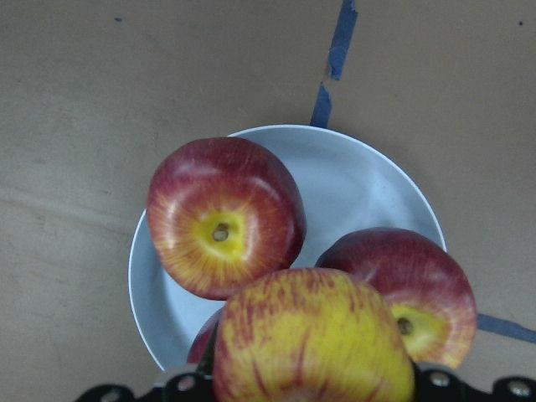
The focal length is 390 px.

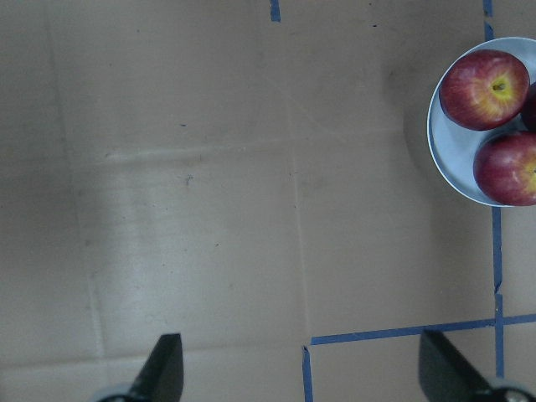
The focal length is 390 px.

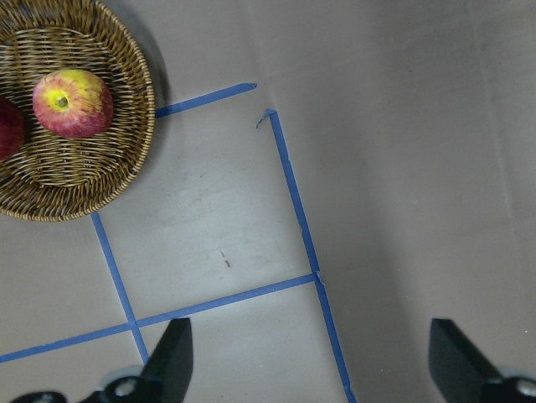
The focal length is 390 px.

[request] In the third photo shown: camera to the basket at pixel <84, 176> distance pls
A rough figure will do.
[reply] 446 mm
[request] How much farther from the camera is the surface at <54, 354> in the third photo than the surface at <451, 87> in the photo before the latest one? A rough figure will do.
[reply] 94 mm
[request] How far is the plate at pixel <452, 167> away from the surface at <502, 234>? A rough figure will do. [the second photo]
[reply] 104 mm
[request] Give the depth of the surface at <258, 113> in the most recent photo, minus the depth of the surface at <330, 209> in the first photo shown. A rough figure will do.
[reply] 210 mm
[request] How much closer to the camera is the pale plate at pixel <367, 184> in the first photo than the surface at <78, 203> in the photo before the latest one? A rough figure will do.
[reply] 219 mm
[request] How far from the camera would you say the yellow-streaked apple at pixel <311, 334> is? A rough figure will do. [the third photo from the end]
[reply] 108 mm
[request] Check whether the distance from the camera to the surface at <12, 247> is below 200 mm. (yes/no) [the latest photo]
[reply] no
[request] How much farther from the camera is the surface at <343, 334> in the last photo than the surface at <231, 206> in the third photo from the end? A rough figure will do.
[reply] 310 mm
